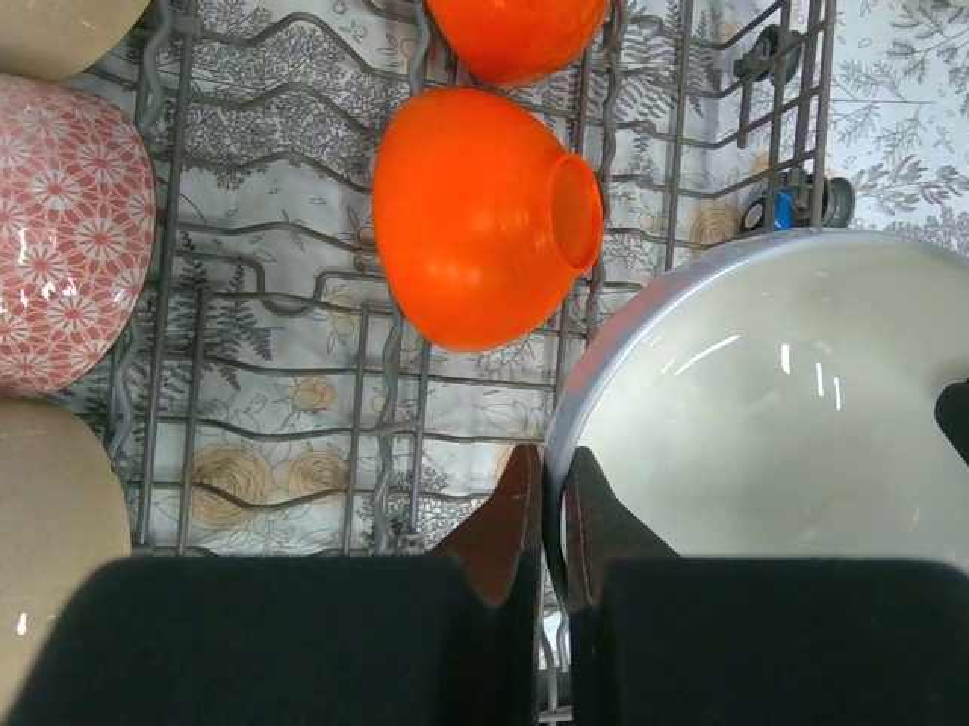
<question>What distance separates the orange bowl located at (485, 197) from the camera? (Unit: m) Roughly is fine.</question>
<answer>It's about 0.24 m away.</answer>
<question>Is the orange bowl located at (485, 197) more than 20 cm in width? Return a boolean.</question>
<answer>False</answer>
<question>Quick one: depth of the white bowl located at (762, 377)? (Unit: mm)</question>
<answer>About 176 mm from the camera.</answer>
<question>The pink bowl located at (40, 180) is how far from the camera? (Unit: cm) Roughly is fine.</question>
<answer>About 20 cm.</answer>
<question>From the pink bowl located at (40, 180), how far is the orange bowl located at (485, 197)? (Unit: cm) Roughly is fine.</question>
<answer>About 14 cm apart.</answer>
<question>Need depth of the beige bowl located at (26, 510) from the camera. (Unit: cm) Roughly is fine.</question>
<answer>20 cm from the camera.</answer>
